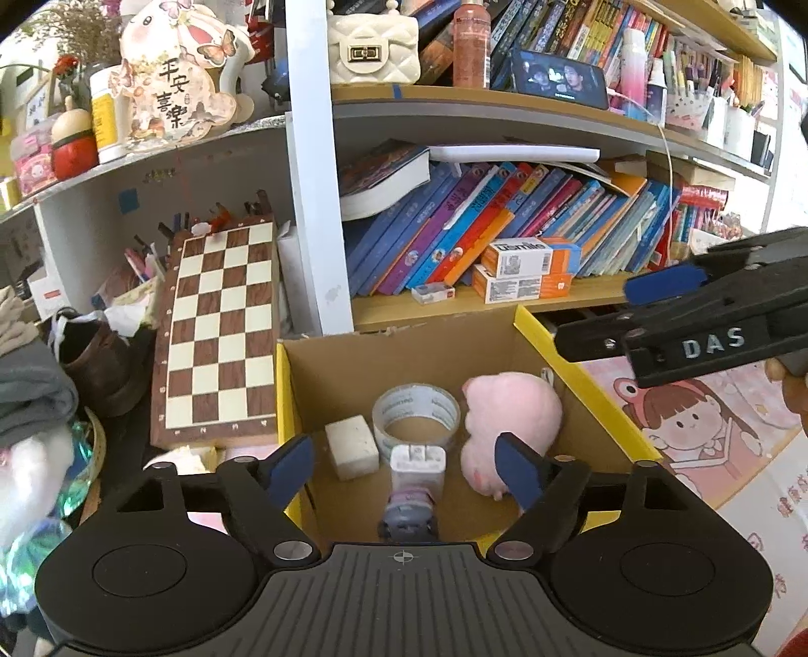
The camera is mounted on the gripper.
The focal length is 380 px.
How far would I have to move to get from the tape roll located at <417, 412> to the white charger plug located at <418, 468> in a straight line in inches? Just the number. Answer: 4.4
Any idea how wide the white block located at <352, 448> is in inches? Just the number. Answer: 1.7
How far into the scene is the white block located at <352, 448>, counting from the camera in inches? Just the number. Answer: 13.1
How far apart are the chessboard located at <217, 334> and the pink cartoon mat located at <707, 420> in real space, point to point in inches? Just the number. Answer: 24.0
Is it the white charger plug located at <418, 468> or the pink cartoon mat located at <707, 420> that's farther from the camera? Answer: pink cartoon mat
